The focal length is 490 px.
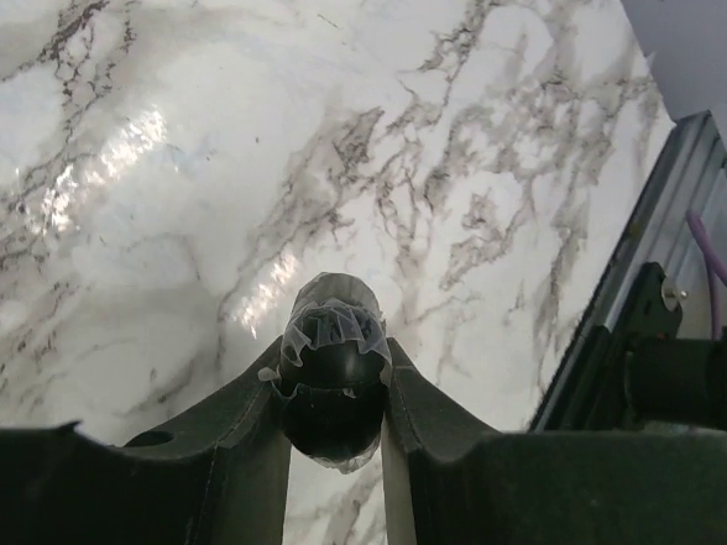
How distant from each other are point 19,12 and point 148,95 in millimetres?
45

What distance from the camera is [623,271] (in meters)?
0.39

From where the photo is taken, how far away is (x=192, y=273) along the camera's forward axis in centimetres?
18.9

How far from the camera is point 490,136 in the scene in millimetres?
303

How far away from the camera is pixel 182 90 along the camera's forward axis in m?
0.19

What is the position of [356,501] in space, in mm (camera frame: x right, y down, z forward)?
(-3, 108, 225)

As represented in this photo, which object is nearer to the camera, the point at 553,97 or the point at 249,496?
the point at 249,496

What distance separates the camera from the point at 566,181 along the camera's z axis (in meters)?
0.35

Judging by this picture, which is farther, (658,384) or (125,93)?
(658,384)

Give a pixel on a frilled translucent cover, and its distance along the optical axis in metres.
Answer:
(334, 323), 0.112 metres

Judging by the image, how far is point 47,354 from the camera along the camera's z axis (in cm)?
15.8

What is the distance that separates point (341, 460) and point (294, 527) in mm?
118

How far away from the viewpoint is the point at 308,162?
224 millimetres

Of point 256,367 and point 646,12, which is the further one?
point 646,12

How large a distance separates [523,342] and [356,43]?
202mm

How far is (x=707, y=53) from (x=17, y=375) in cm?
58.2

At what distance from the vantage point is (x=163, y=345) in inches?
7.09

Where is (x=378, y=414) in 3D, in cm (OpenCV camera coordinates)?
(0.4, 3.2, 11.0)
